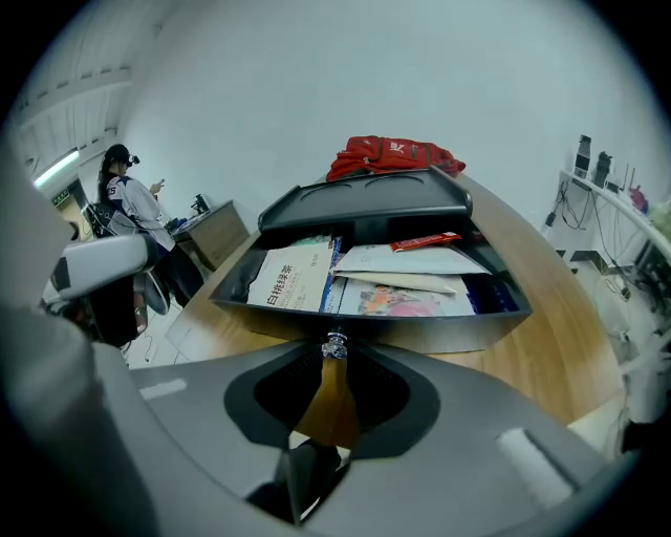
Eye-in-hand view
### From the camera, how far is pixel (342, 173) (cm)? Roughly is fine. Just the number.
52

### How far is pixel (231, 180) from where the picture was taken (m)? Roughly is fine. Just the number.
1.03

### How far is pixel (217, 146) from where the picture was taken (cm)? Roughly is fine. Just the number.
84

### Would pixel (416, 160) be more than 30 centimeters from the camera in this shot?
Yes.

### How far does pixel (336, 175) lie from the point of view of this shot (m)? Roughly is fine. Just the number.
0.54

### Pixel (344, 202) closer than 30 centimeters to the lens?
Yes.

